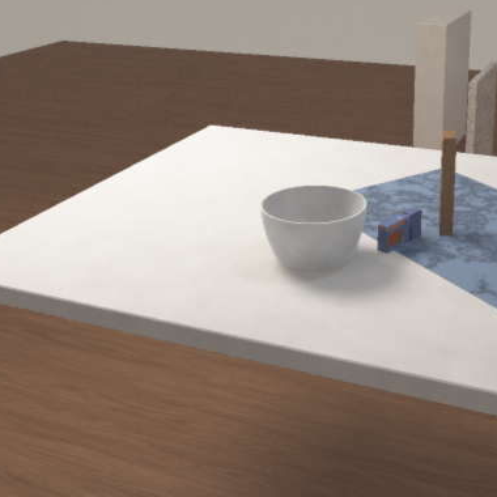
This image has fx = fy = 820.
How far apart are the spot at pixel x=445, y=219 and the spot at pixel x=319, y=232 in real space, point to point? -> approximately 0.225 metres
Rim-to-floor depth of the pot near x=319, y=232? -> approximately 0.074 metres
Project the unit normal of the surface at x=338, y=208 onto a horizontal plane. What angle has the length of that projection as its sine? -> approximately 78 deg
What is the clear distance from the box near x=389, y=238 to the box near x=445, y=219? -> approximately 0.027 metres
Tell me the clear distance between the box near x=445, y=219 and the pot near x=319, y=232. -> approximately 0.119 metres
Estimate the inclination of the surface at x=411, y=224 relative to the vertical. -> approximately 1 deg
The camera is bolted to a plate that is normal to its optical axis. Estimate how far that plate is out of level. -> approximately 65 deg
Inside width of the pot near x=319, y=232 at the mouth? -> approximately 0.140 metres
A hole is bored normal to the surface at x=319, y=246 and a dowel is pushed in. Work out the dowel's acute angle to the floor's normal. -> approximately 77 deg
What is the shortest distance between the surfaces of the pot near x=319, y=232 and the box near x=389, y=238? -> approximately 0.022 metres
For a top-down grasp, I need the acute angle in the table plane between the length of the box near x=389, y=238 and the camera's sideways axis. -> approximately 45 deg
